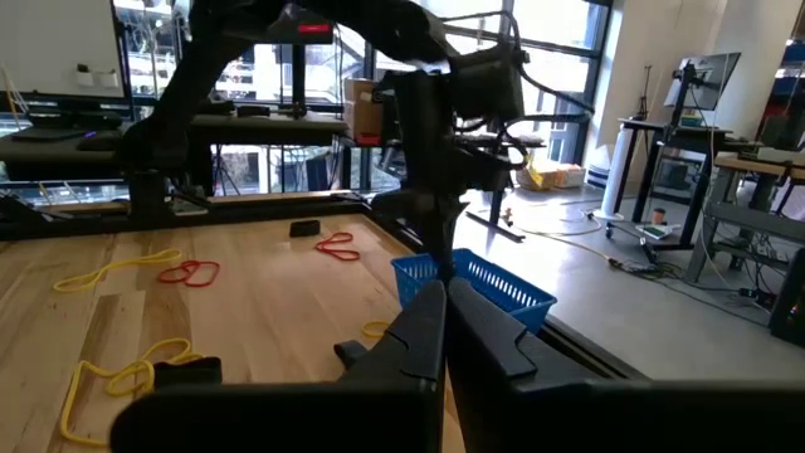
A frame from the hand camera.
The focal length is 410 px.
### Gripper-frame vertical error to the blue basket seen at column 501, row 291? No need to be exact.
It's 7 inches down.

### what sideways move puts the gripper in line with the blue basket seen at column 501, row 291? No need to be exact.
Maybe 4 inches to the right.

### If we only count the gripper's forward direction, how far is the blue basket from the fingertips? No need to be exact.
I'd say 12 inches.

